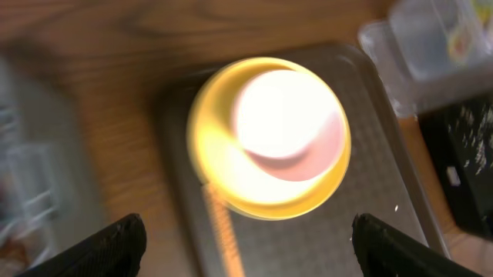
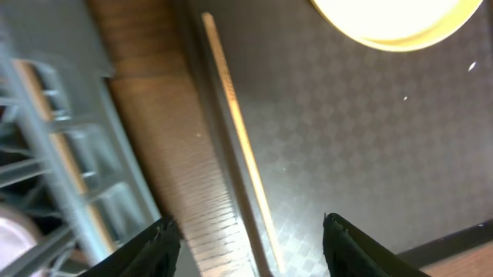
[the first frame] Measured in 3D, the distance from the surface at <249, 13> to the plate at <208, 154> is 20.0 centimeters.
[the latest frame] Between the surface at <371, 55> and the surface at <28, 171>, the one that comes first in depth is the surface at <28, 171>.
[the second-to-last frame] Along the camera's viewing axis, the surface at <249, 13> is 33.3 centimeters out.
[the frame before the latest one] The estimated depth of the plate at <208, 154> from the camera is 27.1 centimeters.
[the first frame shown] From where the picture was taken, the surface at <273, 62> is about 30.3 centimeters away.
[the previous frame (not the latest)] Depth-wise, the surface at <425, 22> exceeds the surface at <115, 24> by 5.9 centimeters.
